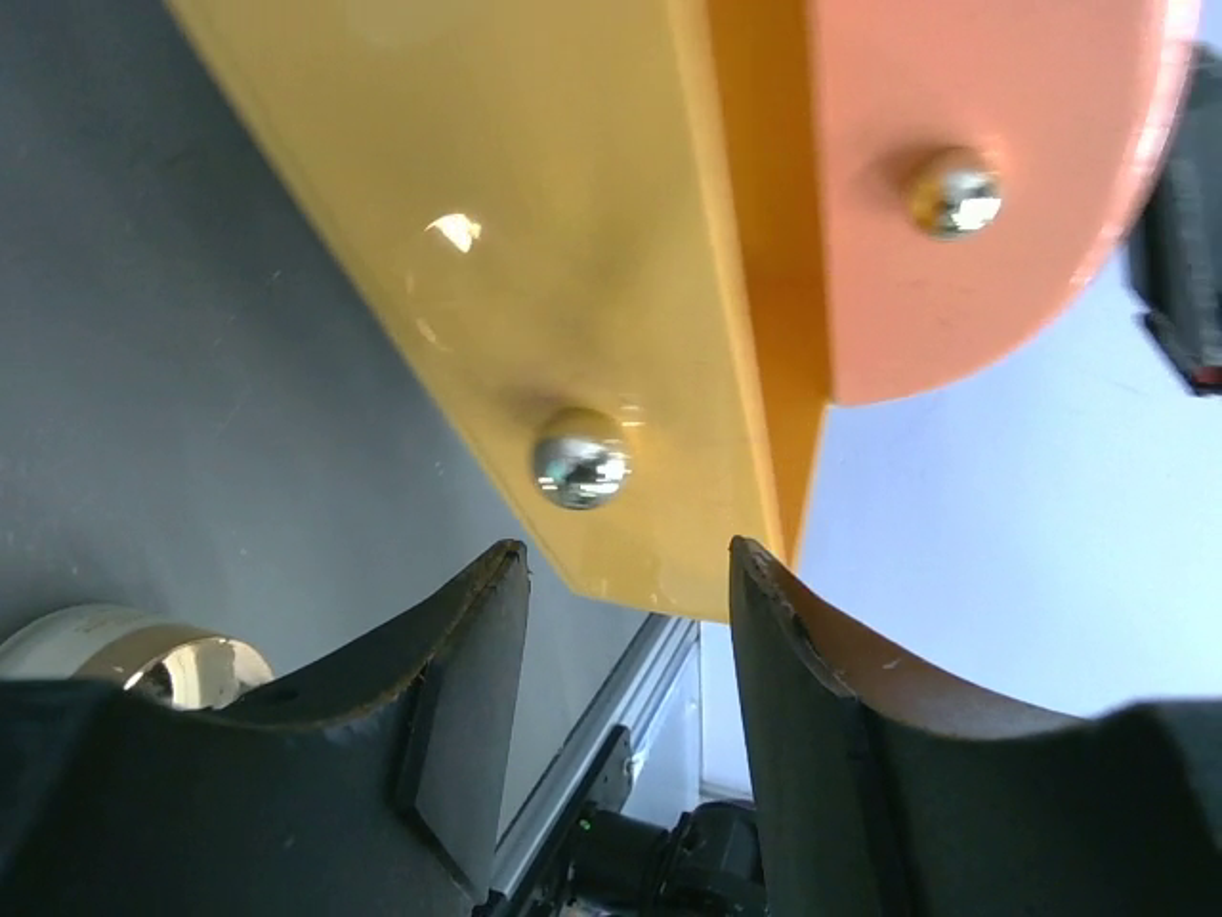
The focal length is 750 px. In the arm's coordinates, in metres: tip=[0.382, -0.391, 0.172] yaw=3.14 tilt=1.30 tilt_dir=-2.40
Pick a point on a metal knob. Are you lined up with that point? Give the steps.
Metal knob: pixel (583, 463)
Where the gripper would land if lowered vertically: (109, 500)
Offset right in the picture ≈ 0.014 m
Offset up in the picture ≈ 0.016 m
Picture right, in the arm's axes = (cos(yaw), sin(yaw)) = (cos(3.14), sin(3.14)) = (-1.000, 0.002)
Picture up, in the arm's axes = (-sin(yaw), cos(yaw)) = (-0.002, -1.000)
Move = offset right × picture right + offset up × picture up = 0.014 × (-1.000, 0.002) + 0.016 × (-0.002, -1.000) = (-0.014, -0.016) m
New position = tip + move = (0.382, -0.391) + (-0.014, -0.016) = (0.368, -0.407) m
Length of the move = √((-0.014)² + (-0.016)²) = 0.021 m
Lined up (within 0.02 m)? 0.021 ≥ 0.02, so no
